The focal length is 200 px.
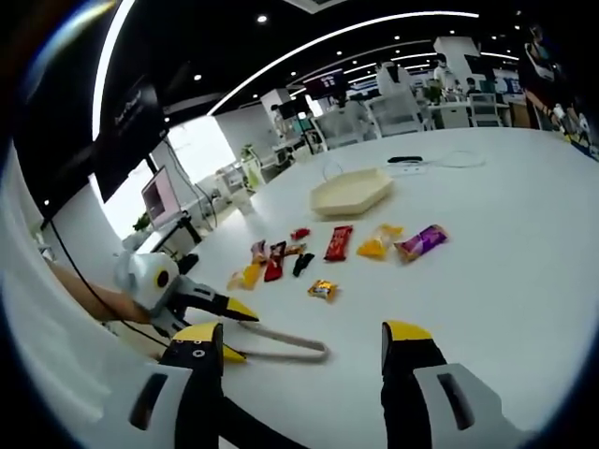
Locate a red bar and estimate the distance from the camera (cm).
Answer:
(337, 241), 32.6 cm

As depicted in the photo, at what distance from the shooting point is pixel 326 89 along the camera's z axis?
7.413ft

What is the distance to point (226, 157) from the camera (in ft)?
16.48

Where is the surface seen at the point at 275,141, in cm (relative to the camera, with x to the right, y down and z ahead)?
(-85.2, -286.8, 576.2)

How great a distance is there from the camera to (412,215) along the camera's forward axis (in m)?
0.32

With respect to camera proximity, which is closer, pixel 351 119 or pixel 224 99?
pixel 351 119

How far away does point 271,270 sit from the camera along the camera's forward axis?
1.120 feet

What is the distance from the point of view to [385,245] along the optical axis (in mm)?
270

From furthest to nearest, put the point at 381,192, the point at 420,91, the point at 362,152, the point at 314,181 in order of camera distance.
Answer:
the point at 420,91 > the point at 362,152 > the point at 314,181 > the point at 381,192

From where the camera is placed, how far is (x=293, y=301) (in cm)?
27.3

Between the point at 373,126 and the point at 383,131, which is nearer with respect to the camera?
the point at 383,131

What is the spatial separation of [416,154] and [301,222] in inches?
18.19

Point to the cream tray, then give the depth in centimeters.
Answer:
(351, 194), 47.9 centimeters

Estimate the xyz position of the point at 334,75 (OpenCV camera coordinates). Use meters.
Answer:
(0.447, -2.206, 2.109)

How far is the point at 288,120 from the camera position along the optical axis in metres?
3.75

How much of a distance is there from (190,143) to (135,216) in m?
2.35

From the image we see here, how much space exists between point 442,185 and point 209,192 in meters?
5.20

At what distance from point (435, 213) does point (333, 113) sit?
1.93 meters

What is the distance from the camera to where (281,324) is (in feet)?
0.81

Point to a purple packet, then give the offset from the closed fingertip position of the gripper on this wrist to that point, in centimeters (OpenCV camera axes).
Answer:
(422, 240), offset (15.6, -4.4, 11.4)
